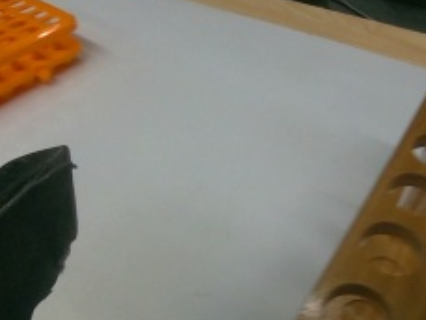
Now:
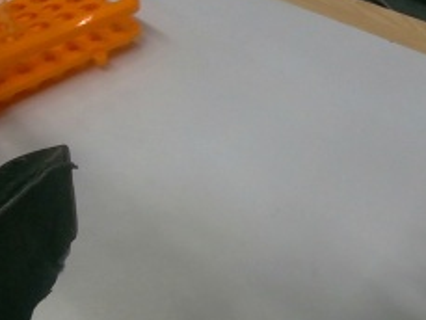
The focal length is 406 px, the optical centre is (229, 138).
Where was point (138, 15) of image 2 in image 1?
[78, 33]
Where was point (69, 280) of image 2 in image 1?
hidden
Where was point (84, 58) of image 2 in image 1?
[29, 76]
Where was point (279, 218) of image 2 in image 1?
[201, 195]
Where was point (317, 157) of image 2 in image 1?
[237, 140]
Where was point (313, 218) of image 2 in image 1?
[230, 192]
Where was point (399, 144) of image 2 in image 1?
[309, 122]
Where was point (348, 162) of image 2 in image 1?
[264, 142]
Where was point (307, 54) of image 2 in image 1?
[234, 53]
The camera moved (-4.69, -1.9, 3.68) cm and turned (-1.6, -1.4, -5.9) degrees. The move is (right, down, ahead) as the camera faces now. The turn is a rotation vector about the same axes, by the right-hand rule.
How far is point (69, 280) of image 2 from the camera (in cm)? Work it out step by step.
Same point in image 1: hidden, so can't triangulate
Depth by eye ≈ 21.9 cm
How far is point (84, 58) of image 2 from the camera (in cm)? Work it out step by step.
Same point in image 1: (29, 76)
Lens distortion: small
Without the rotation = (29, 76) rotated by (1.6, 1.4, 5.9) degrees = (48, 45)
Disparity in x = 48 - 84 = -36 px
Pixels from centre = 48 - 229 = -181 px
Depth = (focal length × move right - pixels from centre × move ahead) / disparity = (406 × (-4.69) - (-181) × 3.68) / (-36) = (-1904.14 - (-666.08)) / (-36) = -1238.06 / (-36) = 34.4 cm
